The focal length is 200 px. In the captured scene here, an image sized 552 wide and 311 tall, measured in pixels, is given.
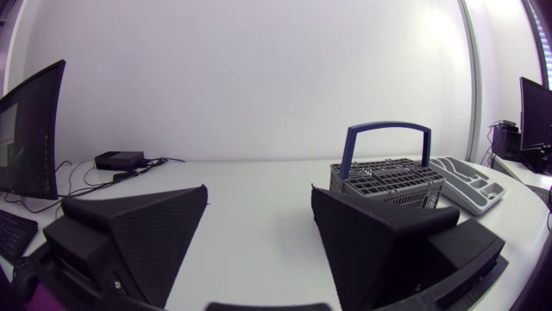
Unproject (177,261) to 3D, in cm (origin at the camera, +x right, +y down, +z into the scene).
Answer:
(-3.9, 5.2, 6.6)

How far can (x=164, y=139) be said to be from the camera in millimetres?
777

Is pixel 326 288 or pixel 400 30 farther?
pixel 400 30

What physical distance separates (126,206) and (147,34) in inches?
36.67

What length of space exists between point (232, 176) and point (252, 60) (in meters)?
0.446

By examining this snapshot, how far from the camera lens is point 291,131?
797mm

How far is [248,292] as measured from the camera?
0.697 feet

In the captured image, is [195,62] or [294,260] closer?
[294,260]

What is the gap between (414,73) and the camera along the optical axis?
29.82 inches

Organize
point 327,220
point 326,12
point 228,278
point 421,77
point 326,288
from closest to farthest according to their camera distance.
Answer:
point 327,220, point 326,288, point 228,278, point 326,12, point 421,77

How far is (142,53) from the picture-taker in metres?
0.683

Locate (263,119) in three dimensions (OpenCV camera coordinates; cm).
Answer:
(-1.8, -8.5, 78.1)

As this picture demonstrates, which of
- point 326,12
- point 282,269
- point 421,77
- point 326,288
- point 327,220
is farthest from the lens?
point 421,77

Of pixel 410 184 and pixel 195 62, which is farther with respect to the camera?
pixel 195 62

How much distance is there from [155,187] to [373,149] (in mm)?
911

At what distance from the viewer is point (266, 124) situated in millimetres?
785

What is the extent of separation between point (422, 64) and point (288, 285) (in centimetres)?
113.6

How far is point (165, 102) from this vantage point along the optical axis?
74.1 centimetres

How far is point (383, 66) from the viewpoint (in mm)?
748

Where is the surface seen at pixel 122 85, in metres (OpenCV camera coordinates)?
(-0.686, -0.262, 0.706)

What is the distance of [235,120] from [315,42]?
46.2 centimetres

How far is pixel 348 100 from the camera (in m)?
0.778

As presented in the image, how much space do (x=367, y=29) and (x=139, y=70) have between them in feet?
3.449
